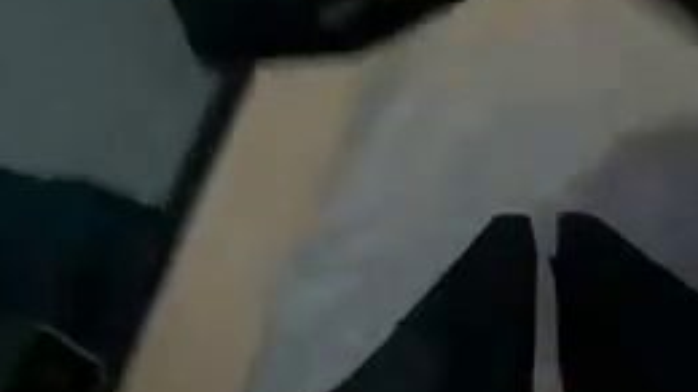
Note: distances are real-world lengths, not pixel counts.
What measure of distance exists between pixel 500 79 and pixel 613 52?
5.1cm

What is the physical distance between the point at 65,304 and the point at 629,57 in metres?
0.26

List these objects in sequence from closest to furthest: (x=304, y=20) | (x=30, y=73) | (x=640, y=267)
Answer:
(x=640, y=267) → (x=304, y=20) → (x=30, y=73)

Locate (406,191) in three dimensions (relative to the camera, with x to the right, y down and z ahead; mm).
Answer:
(25, -2, 365)

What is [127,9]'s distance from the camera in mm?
1746

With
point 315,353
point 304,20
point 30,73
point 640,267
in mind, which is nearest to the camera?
point 640,267

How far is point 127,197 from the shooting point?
0.43m

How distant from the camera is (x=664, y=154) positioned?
32.2 centimetres

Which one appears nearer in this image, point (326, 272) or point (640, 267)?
point (640, 267)

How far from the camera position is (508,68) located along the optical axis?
383 millimetres

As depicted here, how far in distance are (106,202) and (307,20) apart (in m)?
0.30

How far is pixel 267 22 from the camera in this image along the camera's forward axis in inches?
5.98

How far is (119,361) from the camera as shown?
368mm

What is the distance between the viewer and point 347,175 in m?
0.38

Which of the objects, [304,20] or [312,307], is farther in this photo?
[312,307]

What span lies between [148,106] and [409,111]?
1200mm

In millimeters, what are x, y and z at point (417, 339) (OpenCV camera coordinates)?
(6, 11, 71)

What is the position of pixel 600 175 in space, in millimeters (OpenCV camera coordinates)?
(97, -8, 329)

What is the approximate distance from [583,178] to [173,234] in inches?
7.30

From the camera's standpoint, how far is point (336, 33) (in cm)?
15.2

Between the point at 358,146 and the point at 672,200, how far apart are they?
5.65 inches

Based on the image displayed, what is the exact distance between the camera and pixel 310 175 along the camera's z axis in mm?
393

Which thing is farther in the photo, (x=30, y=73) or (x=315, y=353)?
(x=30, y=73)
